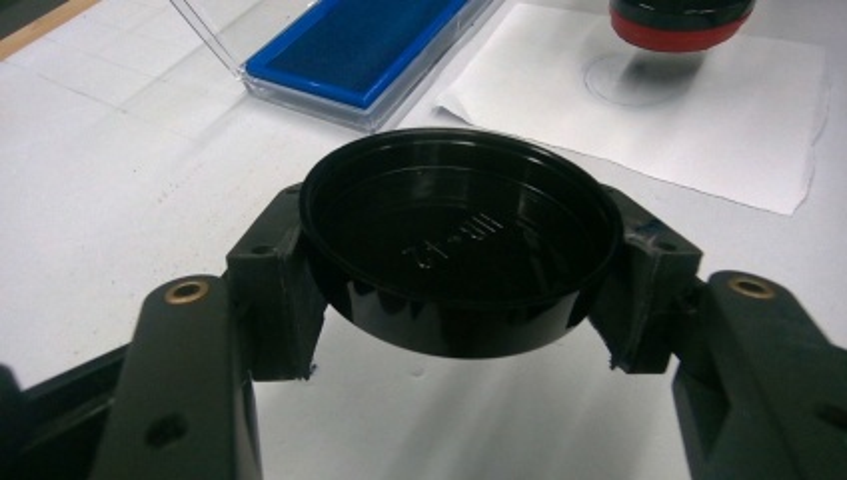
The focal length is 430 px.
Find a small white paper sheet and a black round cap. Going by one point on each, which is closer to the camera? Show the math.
Small white paper sheet: pixel (702, 111), depth ~ 18.3 cm
Black round cap: pixel (454, 241), depth ~ 10.0 cm
Compare the depths: 10.0 < 18.3
Closer to the camera: black round cap
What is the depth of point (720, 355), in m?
0.065
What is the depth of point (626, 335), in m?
0.082
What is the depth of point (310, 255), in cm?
8.1
